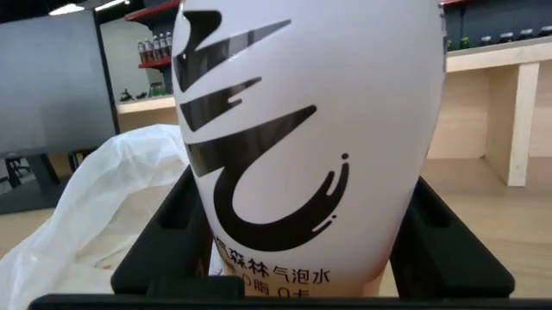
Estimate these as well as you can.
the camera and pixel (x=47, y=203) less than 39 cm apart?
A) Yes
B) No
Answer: B) No
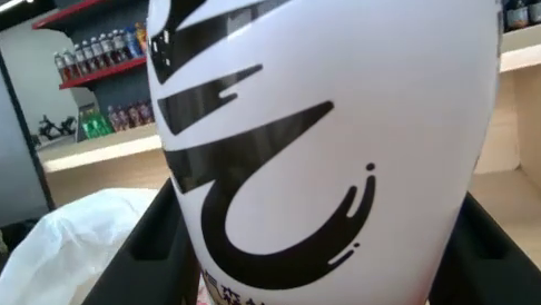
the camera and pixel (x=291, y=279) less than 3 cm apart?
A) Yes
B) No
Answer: B) No
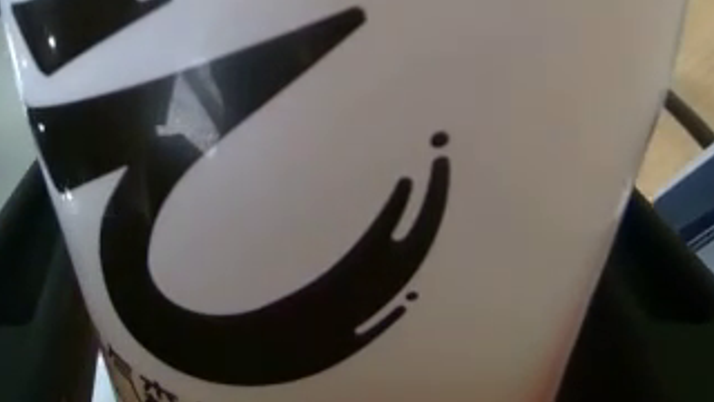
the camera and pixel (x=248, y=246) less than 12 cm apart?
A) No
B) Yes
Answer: B) Yes
